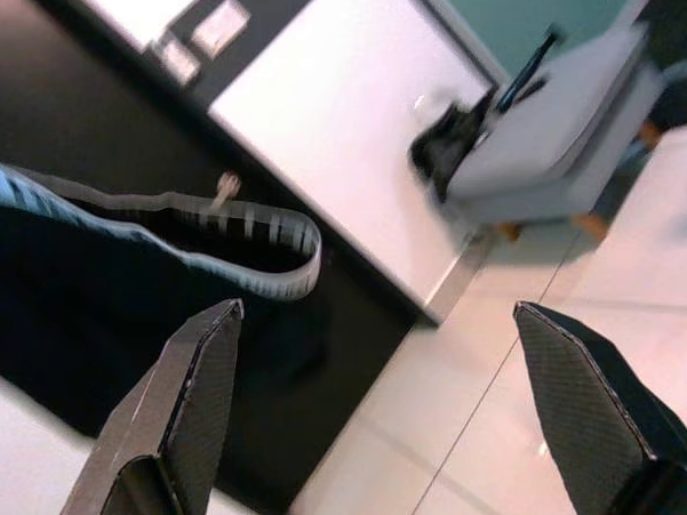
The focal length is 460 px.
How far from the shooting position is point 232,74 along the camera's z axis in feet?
3.979

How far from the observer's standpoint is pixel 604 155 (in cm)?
107.7

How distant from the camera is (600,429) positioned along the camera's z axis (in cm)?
8.0

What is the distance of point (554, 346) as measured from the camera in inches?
3.85

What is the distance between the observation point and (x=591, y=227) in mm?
1147

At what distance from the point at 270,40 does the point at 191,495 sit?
1.342m

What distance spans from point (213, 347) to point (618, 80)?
1256 millimetres

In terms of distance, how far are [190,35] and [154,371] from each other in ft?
4.197

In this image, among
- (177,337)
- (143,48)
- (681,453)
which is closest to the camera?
(681,453)

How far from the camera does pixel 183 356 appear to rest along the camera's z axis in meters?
0.086

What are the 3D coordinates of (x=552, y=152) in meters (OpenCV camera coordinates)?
(0.459, -0.231, 1.010)

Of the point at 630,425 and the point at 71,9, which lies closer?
the point at 630,425

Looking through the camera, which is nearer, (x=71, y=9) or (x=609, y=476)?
(x=609, y=476)

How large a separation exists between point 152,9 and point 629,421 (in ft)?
4.411

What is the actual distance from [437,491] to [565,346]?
1.101m

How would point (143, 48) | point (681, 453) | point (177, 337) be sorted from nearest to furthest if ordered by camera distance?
point (681, 453) → point (177, 337) → point (143, 48)

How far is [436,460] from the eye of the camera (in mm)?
1103

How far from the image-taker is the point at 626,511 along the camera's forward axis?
7.7 centimetres

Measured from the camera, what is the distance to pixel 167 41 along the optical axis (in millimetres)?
1144

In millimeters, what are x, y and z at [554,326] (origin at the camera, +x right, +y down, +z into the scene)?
(45, 15, 98)

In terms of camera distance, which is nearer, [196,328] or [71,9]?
[196,328]

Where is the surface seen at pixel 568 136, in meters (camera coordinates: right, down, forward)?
(0.497, -0.268, 1.016)
